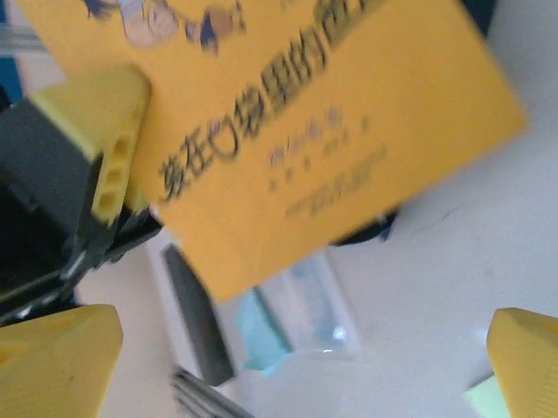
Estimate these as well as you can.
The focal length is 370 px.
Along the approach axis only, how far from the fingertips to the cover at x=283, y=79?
0.068 m
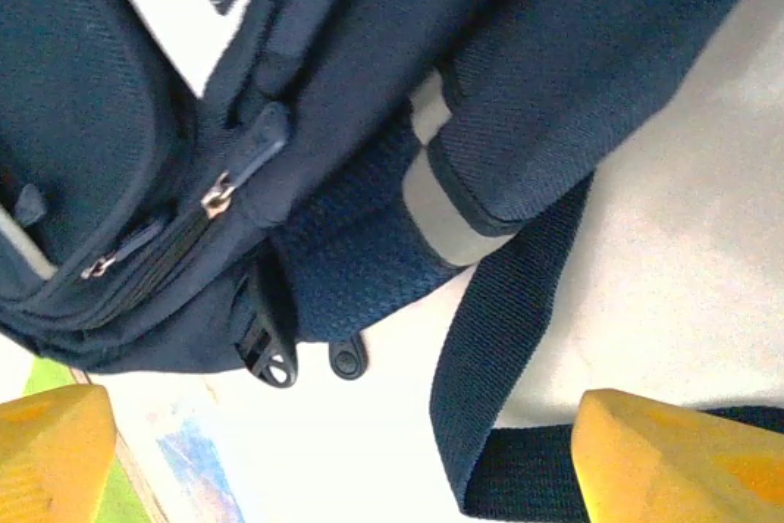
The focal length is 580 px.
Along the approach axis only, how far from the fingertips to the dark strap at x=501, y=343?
0.046 m
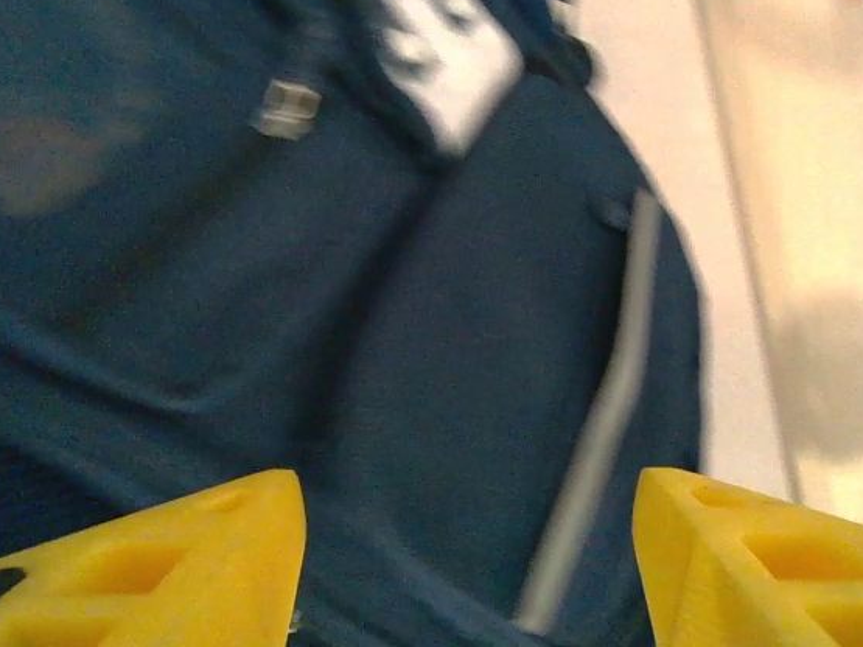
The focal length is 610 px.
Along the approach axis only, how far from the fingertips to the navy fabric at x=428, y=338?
0.114 m
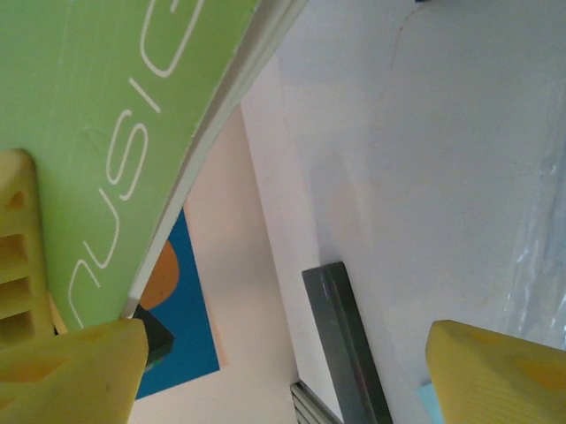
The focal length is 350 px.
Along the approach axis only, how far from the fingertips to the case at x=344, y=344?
0.190 m
